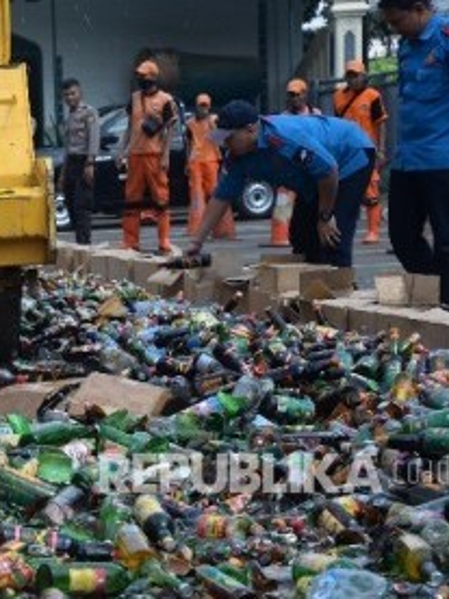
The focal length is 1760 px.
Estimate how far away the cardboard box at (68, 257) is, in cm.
1481.2
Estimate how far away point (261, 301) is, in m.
9.945
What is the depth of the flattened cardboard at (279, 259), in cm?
1040.6
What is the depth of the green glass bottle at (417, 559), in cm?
469.9
